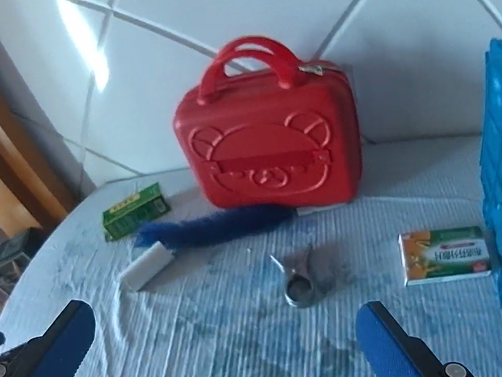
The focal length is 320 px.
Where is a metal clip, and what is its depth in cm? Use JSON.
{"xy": [303, 278], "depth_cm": 44.1}
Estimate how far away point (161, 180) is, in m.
0.794
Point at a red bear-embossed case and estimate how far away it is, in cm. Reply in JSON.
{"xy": [268, 146], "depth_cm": 46.3}
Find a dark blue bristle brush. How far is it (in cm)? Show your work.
Location: (219, 226)
Opposite edges: (213, 212), (218, 245)
Apparent span = √((218 - 213)² + (245 - 212)²) = 33 px
Real span ≈ 6.2 cm
Depth = focal length · real span / apparent span = 320 · 6.2 / 33 = 60.1 cm
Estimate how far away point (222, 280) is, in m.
0.513
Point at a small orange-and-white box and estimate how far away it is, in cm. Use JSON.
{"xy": [446, 255], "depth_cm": 36.6}
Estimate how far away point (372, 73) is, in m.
0.516
